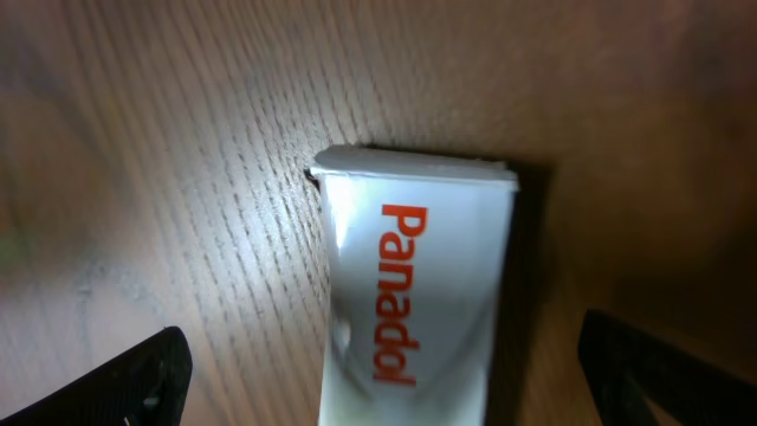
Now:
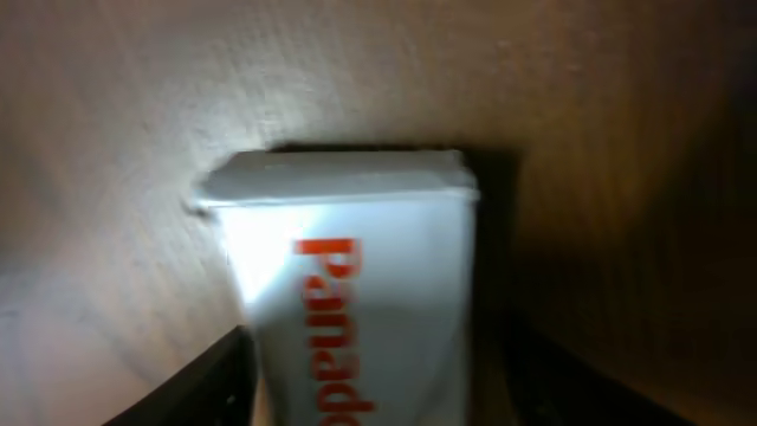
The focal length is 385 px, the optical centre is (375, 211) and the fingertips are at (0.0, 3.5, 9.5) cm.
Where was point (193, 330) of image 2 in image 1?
[256, 314]
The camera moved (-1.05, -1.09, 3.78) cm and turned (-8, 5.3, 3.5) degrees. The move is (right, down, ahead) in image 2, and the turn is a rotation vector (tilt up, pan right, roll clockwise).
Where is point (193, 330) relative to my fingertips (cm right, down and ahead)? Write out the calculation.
Match in image 1: (256, 314)
Lens distortion: small
Without the rotation = (256, 314) rotated by (8, -5.3, -3.5) degrees = (225, 269)
Parallax in y = 269 - 330 = -61 px
Pixels from centre = 269 - 211 = 58 px
Depth = (focal length * move down - pixels from centre * move ahead) / parallax = (385 * (-1.09) - 58 * 3.78) / (-61) = (-419.65 - 219.24) / (-61) = -638.89 / (-61) = 10.5 cm
Right of the camera = (x - centre x) * depth / focal length = (193 - 375) * 10.5 / 385 = -5.0 cm
Down from the camera = (y - centre y) * depth / focal length = (330 - 211) * 10.5 / 385 = 3.2 cm
From the fingertips = (right, down, depth) - fingertips = (-5.0, 3.2, 10.5) - (0.0, 3.5, 9.5) = (-5.0, -0.3, 1.0) cm
Between the fingers? maybe
